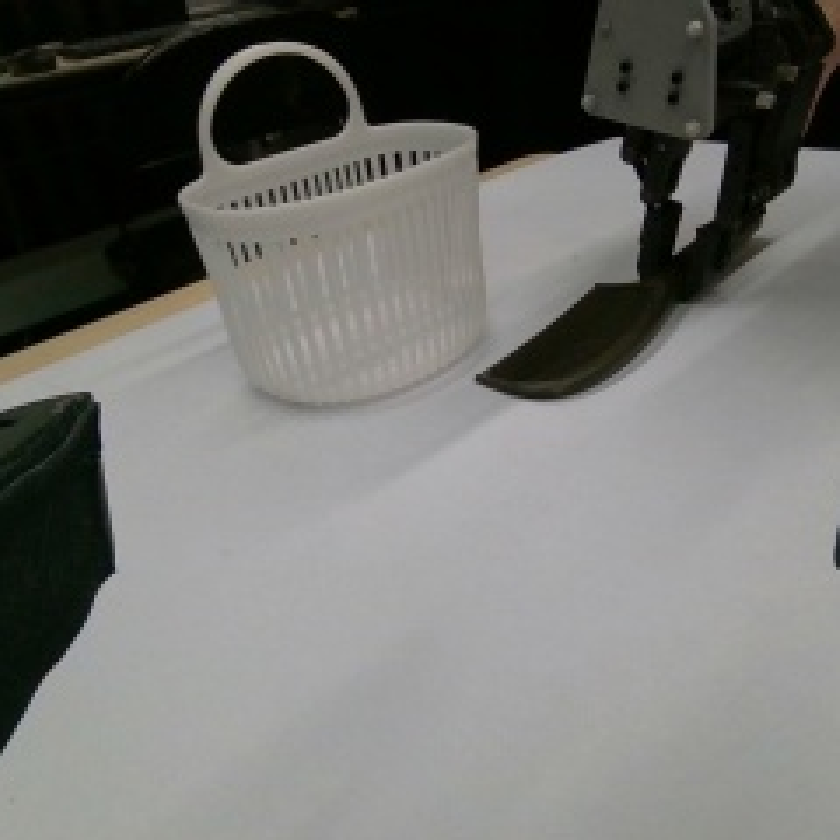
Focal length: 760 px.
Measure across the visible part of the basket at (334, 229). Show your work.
Real size ≈ 12.2 cm
Edge pixels: (195, 229), (478, 213)
Apparent size = √((478 − 195)² + (229 − 213)²) = 283 px
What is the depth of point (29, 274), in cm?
155.1
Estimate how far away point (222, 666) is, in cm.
22.2
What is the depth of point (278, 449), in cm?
32.1
